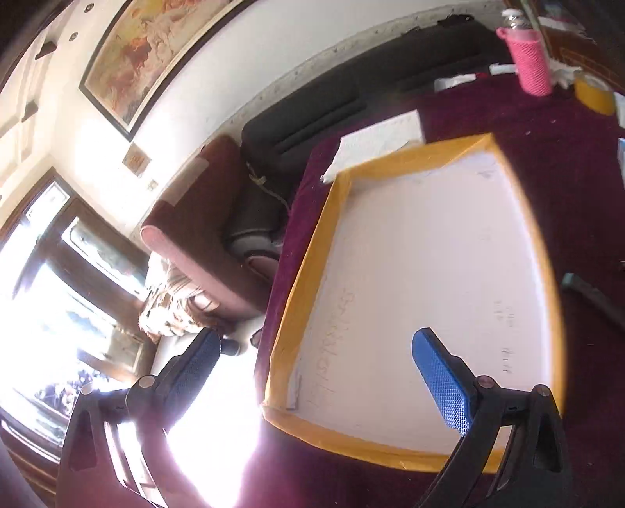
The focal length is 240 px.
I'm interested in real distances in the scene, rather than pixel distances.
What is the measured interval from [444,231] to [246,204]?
1208 millimetres

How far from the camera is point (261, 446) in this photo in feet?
0.589

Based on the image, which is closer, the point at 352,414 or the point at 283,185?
the point at 352,414

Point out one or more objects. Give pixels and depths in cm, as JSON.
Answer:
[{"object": "tray", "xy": [308, 269], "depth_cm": 26.6}]

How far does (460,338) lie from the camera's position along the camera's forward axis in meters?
0.150

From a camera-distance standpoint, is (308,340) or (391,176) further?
(391,176)

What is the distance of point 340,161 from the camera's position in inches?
16.52

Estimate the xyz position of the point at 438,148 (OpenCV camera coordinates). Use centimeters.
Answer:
(16.2, -15.1, 25.6)

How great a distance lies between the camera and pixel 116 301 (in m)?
1.999

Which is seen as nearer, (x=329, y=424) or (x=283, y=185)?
(x=329, y=424)

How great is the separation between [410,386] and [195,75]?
6.168ft

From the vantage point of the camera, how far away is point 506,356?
120 mm

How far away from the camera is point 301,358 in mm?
225

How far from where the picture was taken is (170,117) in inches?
52.31

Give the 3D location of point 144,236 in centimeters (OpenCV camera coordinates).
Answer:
(-81.7, -13.2, 94.3)

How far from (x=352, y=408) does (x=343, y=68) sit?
1445 millimetres

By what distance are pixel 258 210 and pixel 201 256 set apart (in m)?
0.375

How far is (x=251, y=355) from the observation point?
1305 mm
